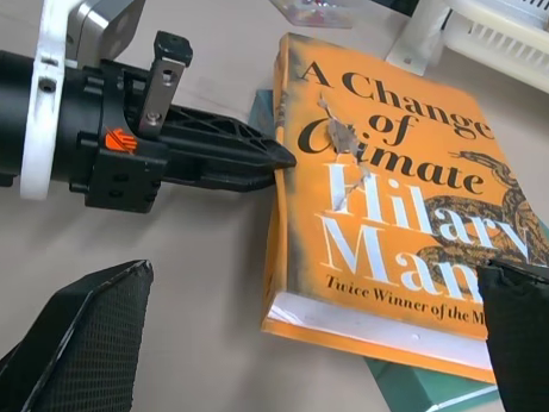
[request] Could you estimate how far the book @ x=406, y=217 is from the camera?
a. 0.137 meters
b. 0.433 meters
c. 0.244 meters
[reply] c
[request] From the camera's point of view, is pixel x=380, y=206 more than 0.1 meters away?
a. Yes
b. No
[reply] a
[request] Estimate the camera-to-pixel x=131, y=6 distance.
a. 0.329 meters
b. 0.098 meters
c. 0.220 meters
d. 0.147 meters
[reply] c
